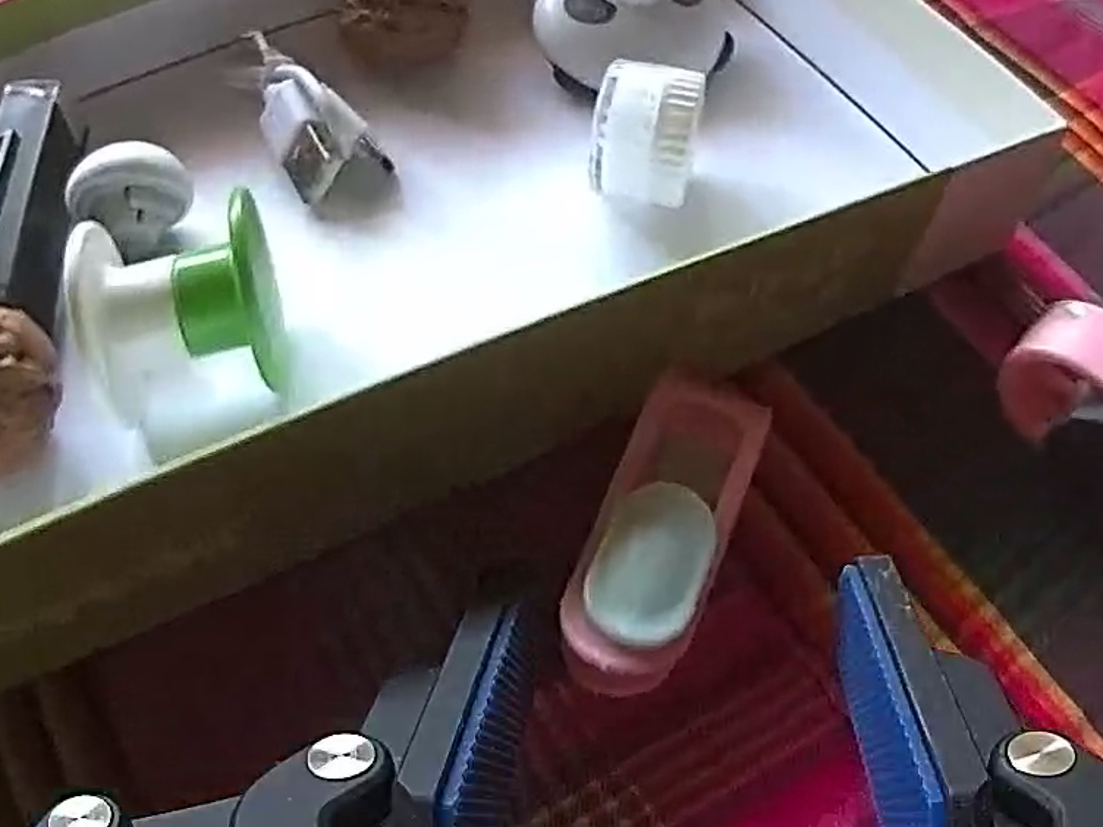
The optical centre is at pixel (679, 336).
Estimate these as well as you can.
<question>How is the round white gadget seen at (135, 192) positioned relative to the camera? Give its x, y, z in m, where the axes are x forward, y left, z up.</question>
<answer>[0.142, 0.100, 0.029]</answer>
